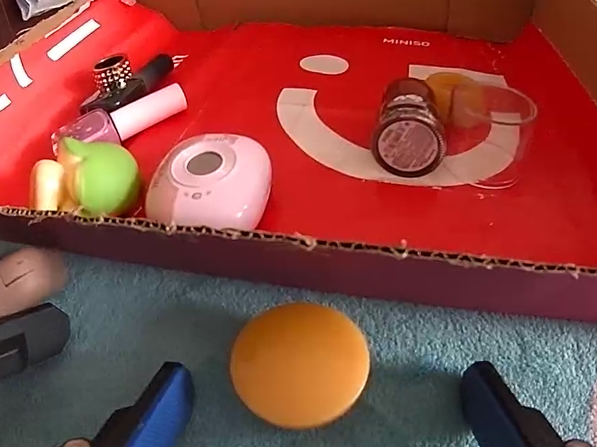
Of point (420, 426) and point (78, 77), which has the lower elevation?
Point (420, 426).
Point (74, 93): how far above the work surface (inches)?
0.8 inches.
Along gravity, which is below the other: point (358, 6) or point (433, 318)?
Point (433, 318).
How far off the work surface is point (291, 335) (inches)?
0.7 inches.
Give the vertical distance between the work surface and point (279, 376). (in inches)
0.7 inches.
